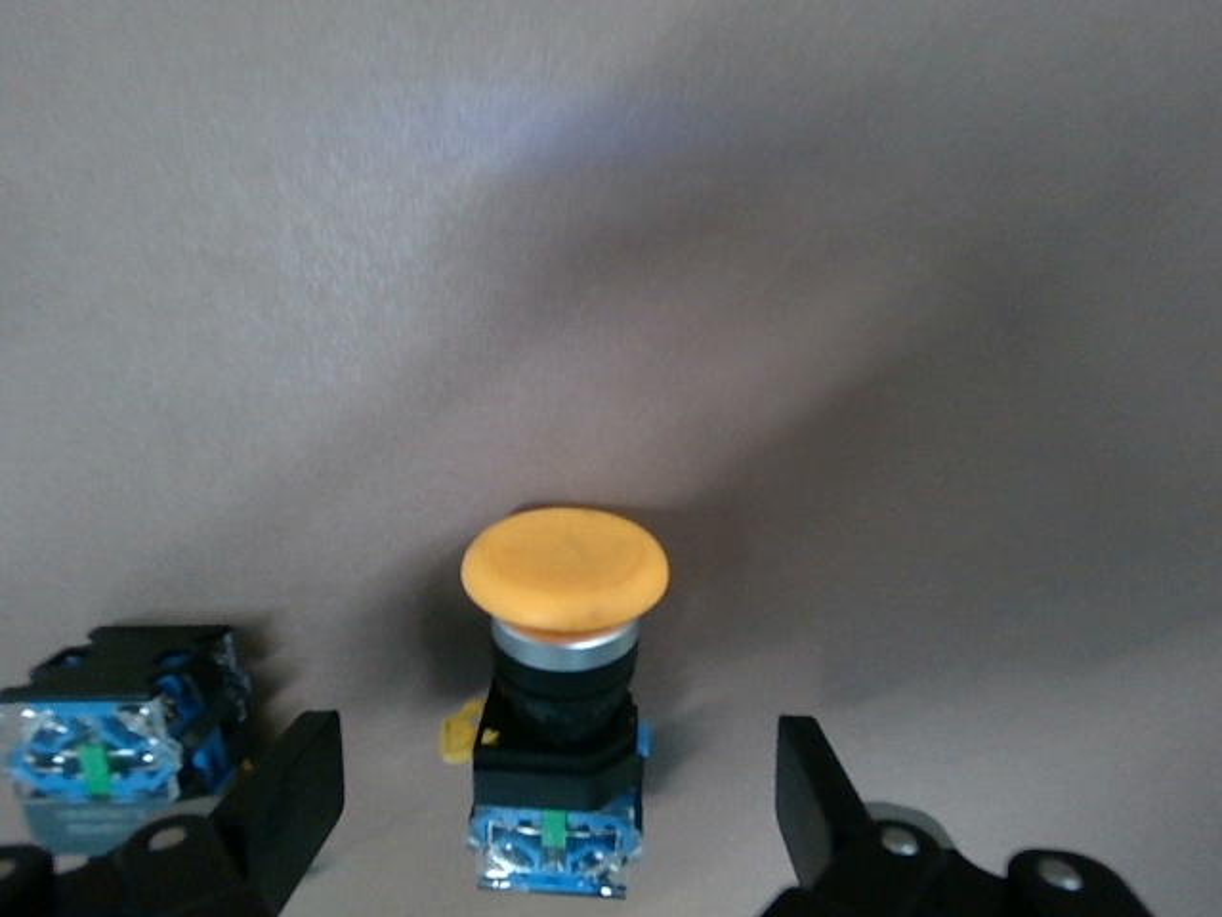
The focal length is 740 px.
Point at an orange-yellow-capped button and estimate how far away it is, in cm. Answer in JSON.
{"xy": [566, 572], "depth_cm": 14.1}
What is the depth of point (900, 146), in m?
0.133
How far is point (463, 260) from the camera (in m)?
0.142
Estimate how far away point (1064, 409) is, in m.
0.148
